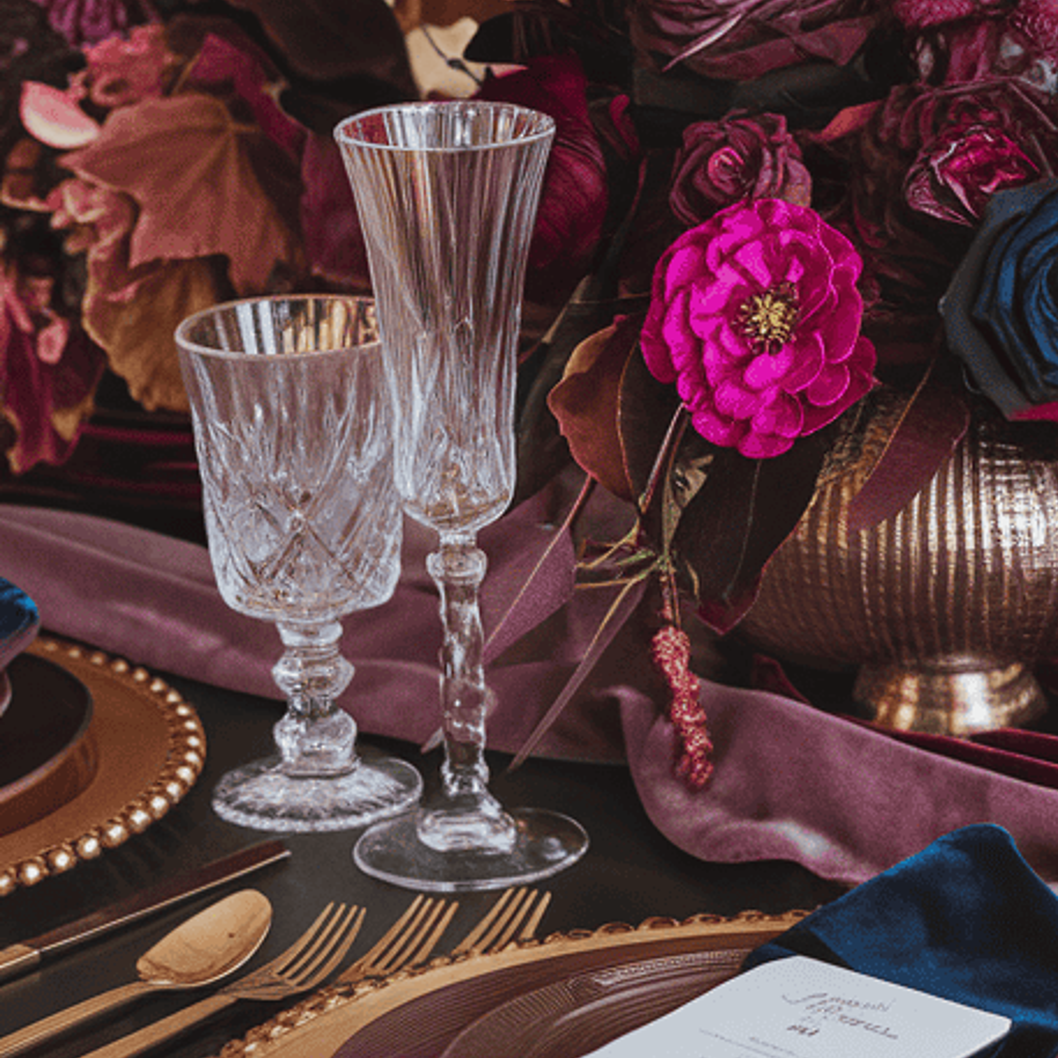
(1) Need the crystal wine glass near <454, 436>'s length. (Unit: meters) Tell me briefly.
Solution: It measures roughly 0.26 meters.
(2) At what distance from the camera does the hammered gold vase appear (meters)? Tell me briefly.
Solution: I'd estimate 1.54 meters.
